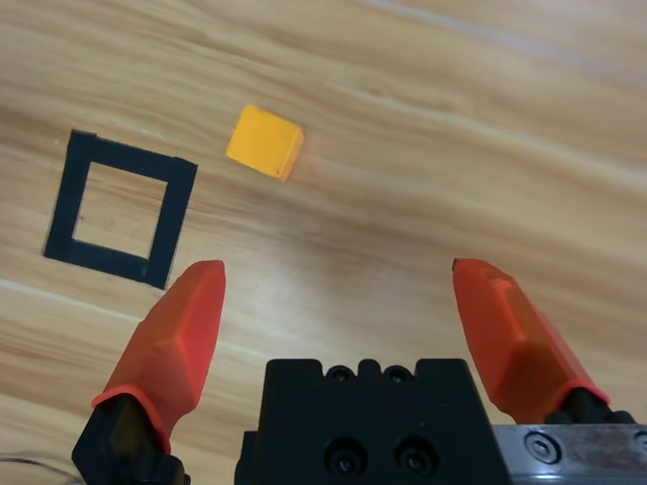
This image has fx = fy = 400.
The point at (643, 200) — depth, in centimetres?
30.5 cm
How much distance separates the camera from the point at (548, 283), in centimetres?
31.0 cm
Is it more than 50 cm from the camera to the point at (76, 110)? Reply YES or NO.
NO
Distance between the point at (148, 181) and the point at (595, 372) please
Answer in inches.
15.2 in
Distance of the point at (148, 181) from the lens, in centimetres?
30.7 cm
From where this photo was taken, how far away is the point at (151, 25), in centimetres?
29.9 cm
